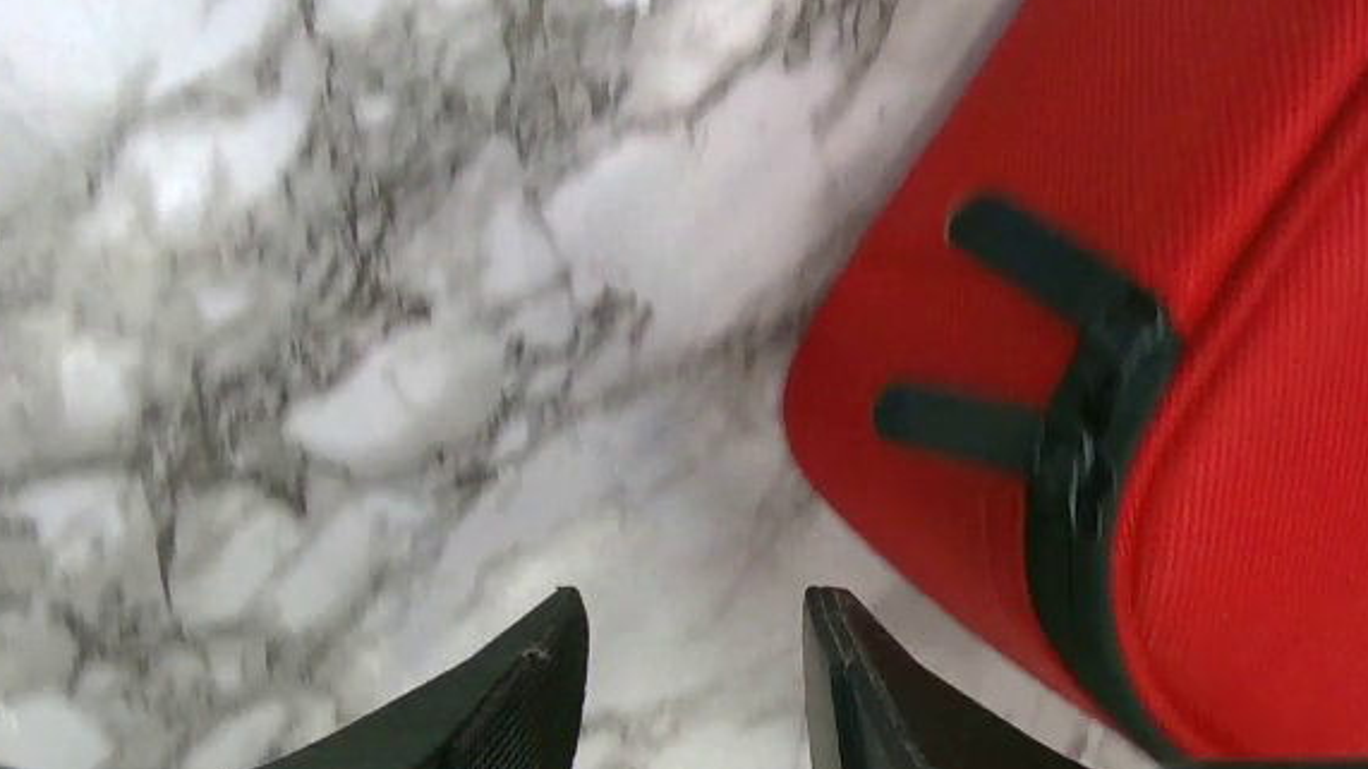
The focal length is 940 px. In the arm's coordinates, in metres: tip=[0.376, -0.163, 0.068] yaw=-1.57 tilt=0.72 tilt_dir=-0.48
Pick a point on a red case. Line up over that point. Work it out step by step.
Red case: pixel (1146, 377)
Spot straight below the gripper: (613, 523)
Offset right in the picture: about 0.048 m
Offset up in the picture: about 0.039 m
Picture right, in the arm's axes = (cos(yaw), sin(yaw)) = (cos(-1.57), sin(-1.57)) = (0.001, -1.000)
Picture up, in the arm's axes = (-sin(yaw), cos(yaw)) = (1.000, 0.001)
Move = offset right * picture right + offset up * picture up = 0.048 * (0.001, -1.000) + 0.039 * (1.000, 0.001) = (0.039, -0.048) m
Goal = tip + move = (0.376, -0.163) + (0.039, -0.048) = (0.415, -0.211) m
Length of the move = sqrt(0.039^2 + (-0.048)^2) = 0.062 m
Lined up to begin with (within 0.02 m)? 0.062 >= 0.02, so no
